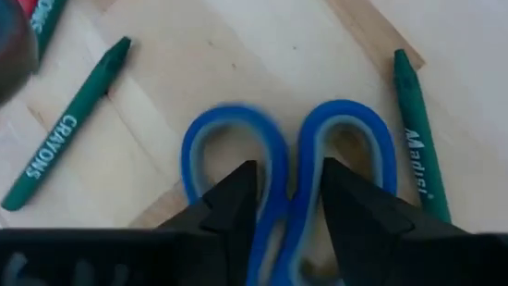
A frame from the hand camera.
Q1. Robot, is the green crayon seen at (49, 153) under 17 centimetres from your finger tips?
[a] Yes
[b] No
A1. [a] Yes

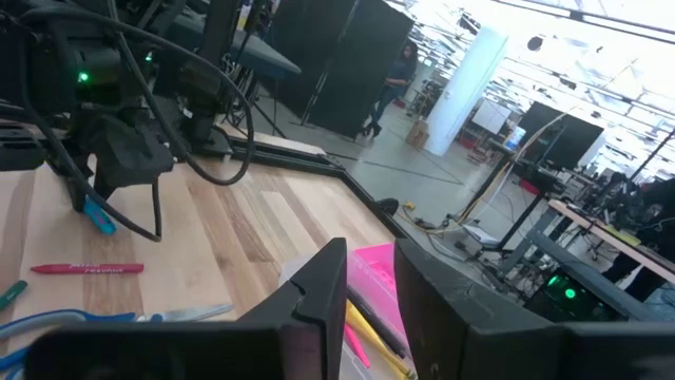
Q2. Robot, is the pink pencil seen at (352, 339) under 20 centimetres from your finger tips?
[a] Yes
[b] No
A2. [b] No

